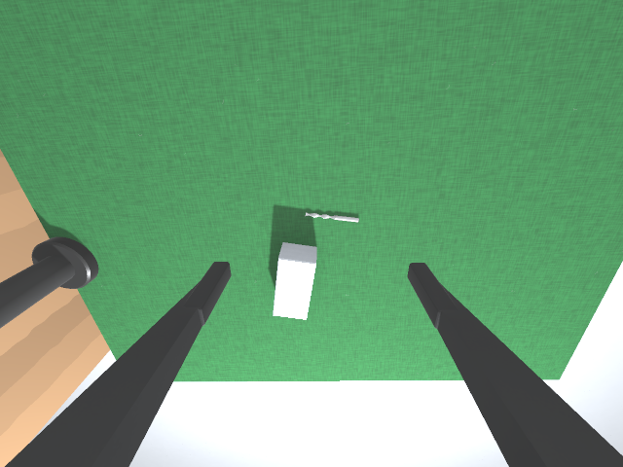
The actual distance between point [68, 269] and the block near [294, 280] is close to 35.6 cm.
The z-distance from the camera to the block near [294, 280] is 37.9 cm.
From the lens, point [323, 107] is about 32.4 cm away.
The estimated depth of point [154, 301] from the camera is 46.9 cm.
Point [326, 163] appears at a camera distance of 35.4 cm.
